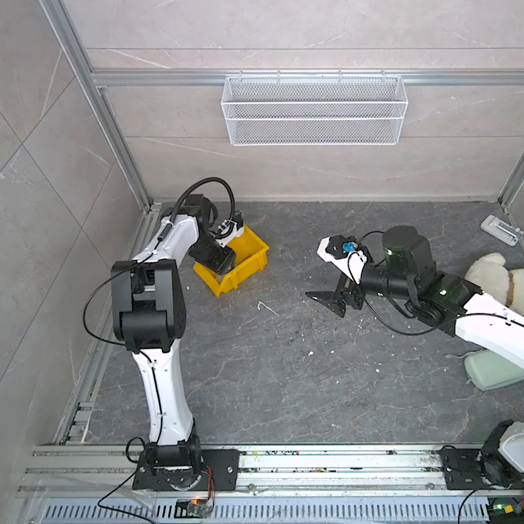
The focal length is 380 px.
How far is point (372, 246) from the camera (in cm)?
111.5
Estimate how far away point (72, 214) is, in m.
0.895
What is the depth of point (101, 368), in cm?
90.9
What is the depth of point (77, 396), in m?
0.894
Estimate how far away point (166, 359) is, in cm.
58.9
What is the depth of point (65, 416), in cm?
86.7
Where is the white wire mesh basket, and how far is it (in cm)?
(259, 114), 102.9 cm
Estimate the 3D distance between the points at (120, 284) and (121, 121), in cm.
66.7
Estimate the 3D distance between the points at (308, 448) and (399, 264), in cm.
46.5
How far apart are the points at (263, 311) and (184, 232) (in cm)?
36.2
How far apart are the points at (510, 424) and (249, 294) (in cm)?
64.5
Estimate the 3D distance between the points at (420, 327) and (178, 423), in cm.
60.0
